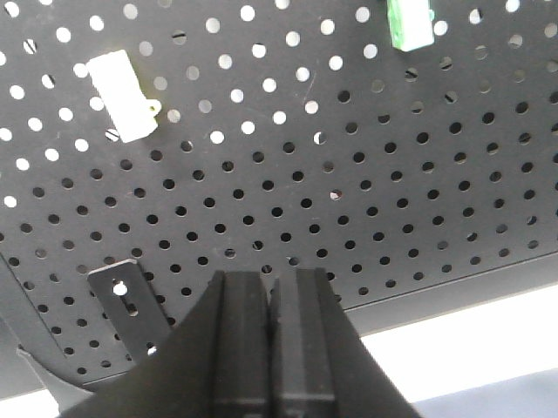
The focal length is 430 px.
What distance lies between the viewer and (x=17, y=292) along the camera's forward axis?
236 millimetres

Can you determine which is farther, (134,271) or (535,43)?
(134,271)

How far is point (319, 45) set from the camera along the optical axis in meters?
0.190

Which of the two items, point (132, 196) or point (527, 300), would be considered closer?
point (132, 196)

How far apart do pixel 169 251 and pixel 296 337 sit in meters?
0.157

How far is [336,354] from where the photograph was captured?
0.076 metres

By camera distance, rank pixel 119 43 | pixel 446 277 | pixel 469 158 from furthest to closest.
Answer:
pixel 446 277
pixel 469 158
pixel 119 43

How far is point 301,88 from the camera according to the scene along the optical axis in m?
0.197

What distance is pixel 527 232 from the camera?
0.229 meters

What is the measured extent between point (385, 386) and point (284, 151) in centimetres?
15.3

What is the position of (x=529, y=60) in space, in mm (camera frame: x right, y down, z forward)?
(117, -58, 195)

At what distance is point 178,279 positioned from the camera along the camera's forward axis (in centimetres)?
23.5

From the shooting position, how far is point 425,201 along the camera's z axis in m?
0.220

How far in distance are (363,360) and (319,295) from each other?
0.073ft

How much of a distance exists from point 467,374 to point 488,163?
0.115m

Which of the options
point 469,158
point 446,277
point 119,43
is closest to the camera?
point 119,43

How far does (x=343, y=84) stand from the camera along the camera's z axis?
19.6cm

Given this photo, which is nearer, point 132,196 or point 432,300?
point 132,196

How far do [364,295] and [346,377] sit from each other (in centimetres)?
17.9

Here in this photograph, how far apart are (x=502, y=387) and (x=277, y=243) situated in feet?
0.483

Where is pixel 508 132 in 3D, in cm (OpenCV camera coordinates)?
(11.4, -2.7, 20.7)

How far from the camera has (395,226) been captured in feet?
0.739

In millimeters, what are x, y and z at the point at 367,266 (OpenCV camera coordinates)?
(53, 42, 235)
